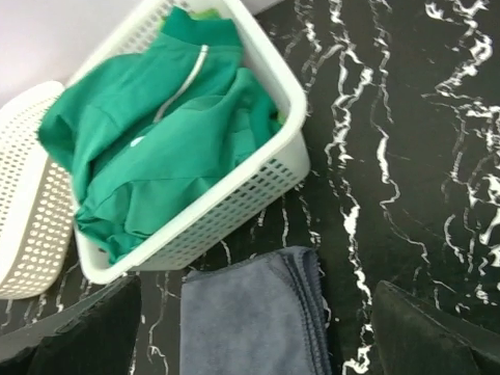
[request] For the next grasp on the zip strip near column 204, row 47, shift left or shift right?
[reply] Should be left.
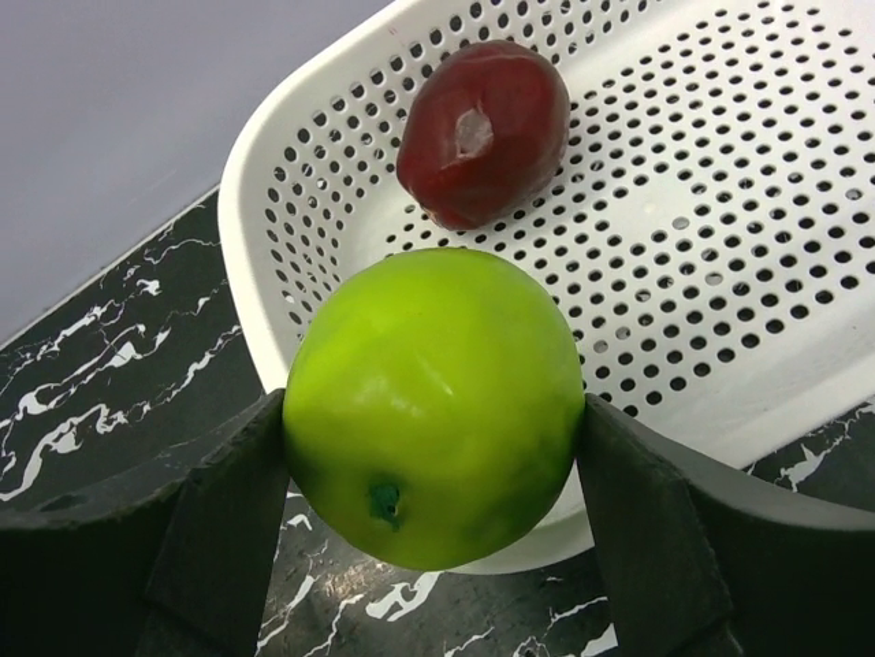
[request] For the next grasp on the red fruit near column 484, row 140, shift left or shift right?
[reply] Should be right.
